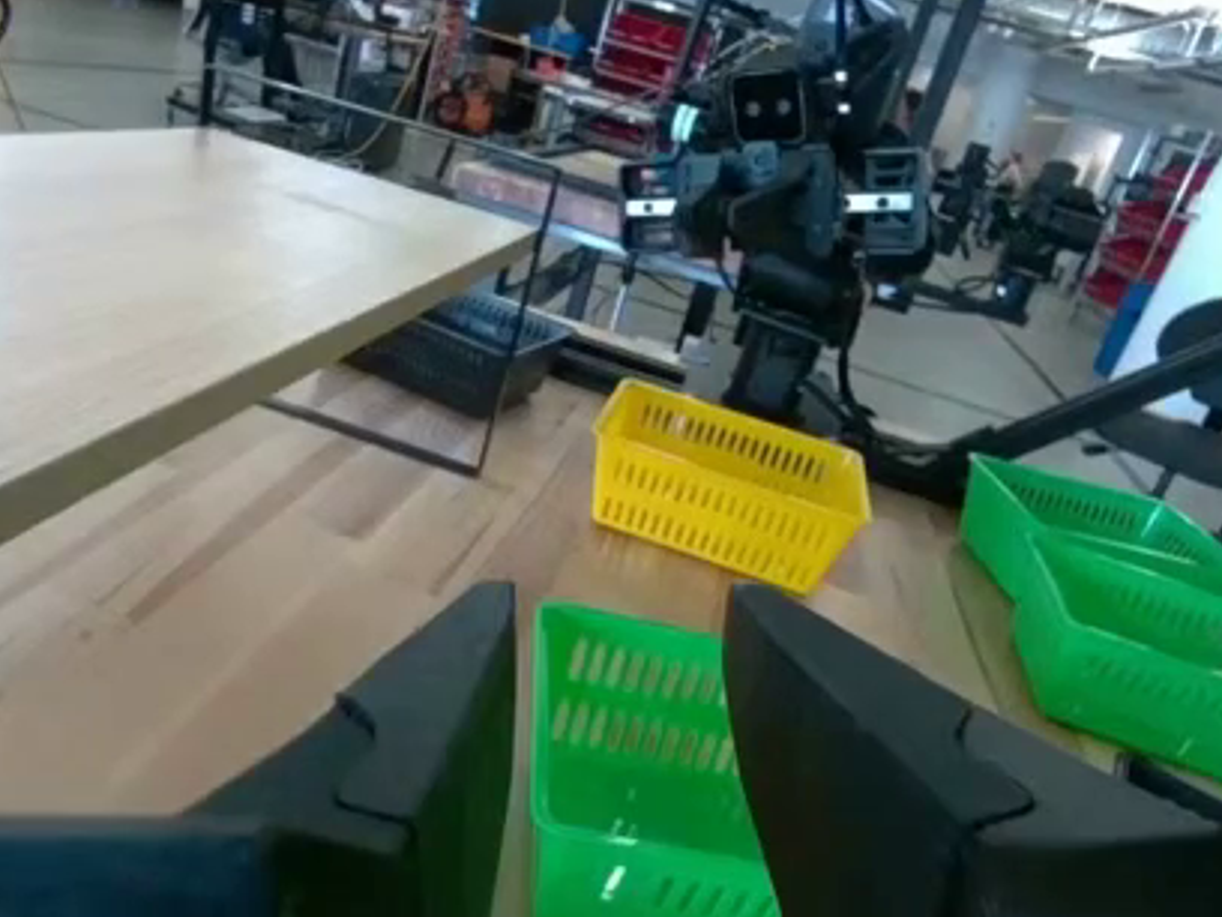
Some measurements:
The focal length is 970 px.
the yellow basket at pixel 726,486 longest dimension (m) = 0.139
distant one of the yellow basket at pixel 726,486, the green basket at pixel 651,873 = yellow basket
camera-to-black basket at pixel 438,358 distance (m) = 0.650
